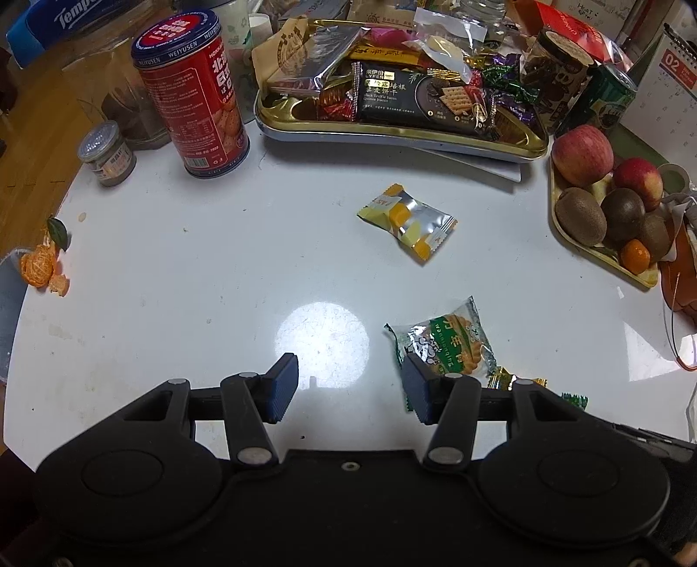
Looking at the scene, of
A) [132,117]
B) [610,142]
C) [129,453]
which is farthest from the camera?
[610,142]

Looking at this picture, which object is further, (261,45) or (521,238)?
(521,238)

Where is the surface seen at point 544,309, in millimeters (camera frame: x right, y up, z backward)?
(178, -24, -262)

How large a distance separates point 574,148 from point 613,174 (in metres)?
0.105

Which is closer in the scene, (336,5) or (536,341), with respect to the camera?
(536,341)

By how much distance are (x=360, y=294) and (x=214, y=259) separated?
0.129 metres

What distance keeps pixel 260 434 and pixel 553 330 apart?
10.99 inches

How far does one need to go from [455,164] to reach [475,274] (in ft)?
0.407

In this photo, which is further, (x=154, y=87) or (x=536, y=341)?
(x=536, y=341)

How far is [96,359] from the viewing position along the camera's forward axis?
0.737 ft

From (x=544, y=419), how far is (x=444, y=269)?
0.202 meters

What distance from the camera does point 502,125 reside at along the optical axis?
0.875 ft

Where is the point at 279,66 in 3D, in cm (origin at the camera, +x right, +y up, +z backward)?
(-7.0, 21.1, -25.9)

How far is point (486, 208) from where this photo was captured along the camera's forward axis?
0.296 meters

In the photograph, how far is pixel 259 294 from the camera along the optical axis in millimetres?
255

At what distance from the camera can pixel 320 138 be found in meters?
0.270

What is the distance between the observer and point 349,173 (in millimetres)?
300

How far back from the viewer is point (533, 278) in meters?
0.272

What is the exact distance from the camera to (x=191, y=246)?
0.267 metres

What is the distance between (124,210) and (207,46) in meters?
0.197

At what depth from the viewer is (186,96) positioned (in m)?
0.196

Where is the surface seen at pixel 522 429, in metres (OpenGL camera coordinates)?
(0.042, -0.035, -0.066)

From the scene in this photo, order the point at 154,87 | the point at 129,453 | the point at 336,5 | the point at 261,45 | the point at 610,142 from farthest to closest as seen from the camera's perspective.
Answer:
the point at 336,5 > the point at 610,142 > the point at 261,45 > the point at 154,87 > the point at 129,453
